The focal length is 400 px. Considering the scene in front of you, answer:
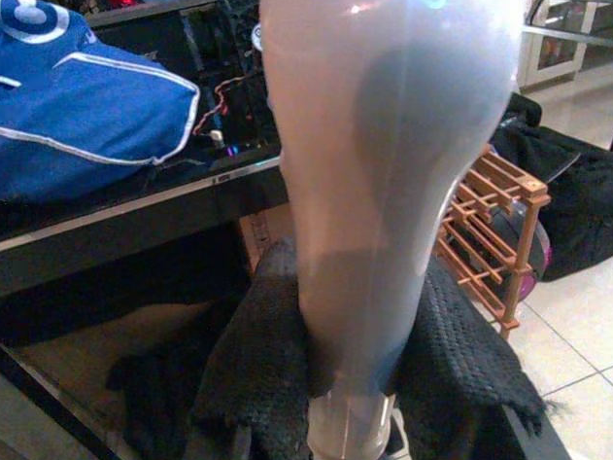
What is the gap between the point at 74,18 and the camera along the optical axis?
530 millimetres

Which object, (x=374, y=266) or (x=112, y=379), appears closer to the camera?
(x=374, y=266)

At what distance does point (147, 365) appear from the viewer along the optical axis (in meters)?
0.797

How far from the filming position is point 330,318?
64 millimetres

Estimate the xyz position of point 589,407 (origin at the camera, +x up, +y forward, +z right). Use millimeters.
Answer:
(-386, 856, 615)

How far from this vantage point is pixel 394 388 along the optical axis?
0.249ft

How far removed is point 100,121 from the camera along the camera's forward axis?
0.436 meters

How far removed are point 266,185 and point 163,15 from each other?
50.3 cm

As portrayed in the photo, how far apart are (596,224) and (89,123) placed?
1.158 meters

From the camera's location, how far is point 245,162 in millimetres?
463

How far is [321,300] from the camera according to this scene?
63 mm

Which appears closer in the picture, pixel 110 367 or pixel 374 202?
pixel 374 202

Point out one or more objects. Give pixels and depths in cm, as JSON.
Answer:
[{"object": "black table", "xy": [143, 205], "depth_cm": 44.2}]

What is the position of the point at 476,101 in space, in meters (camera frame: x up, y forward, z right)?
(0.020, 0.061, 0.026)

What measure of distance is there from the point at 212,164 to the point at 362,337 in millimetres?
438

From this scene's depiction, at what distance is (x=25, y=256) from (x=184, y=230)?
0.165m

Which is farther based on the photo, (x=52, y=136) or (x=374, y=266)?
(x=52, y=136)

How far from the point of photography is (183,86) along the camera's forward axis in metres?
0.499
